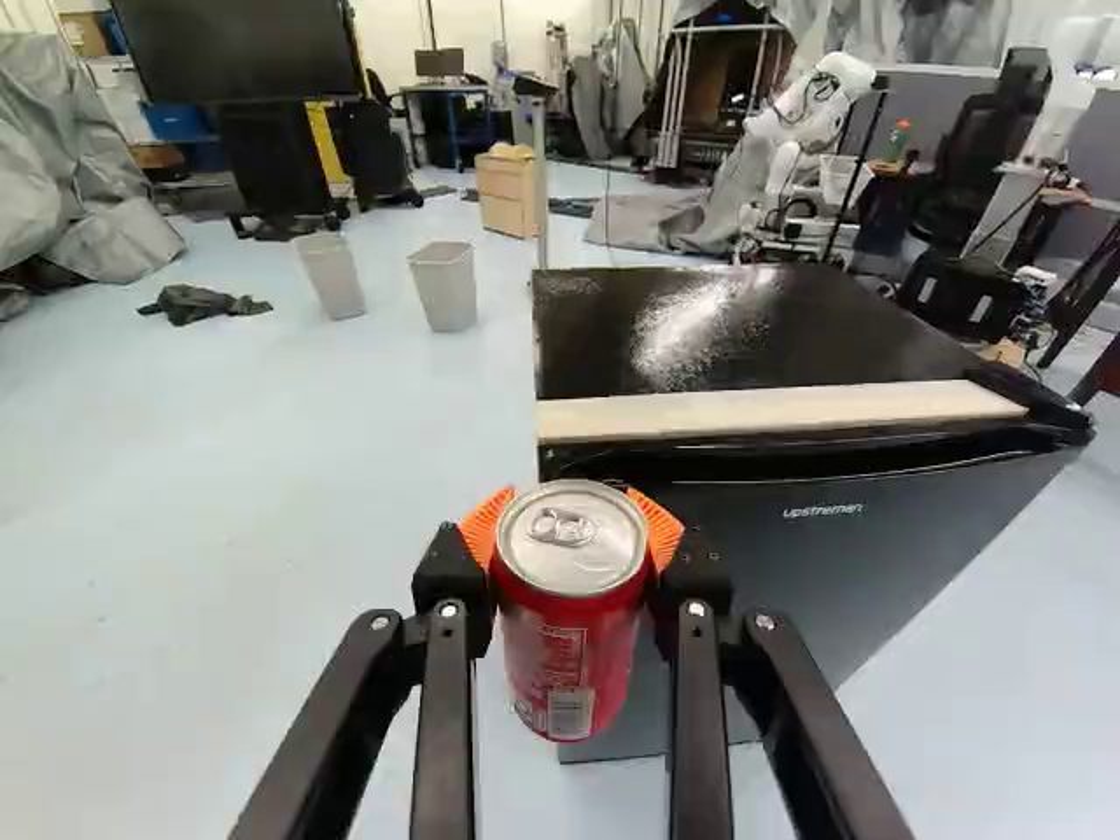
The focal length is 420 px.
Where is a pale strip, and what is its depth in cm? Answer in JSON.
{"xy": [770, 412], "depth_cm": 35.8}
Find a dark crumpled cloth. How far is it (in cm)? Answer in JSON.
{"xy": [207, 303], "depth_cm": 229.2}
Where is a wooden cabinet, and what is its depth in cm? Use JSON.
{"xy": [510, 196], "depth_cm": 335.2}
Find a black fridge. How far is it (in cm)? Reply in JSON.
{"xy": [816, 569], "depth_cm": 42.0}
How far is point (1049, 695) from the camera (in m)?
0.914
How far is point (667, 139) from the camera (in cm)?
486.8
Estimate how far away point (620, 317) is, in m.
0.508
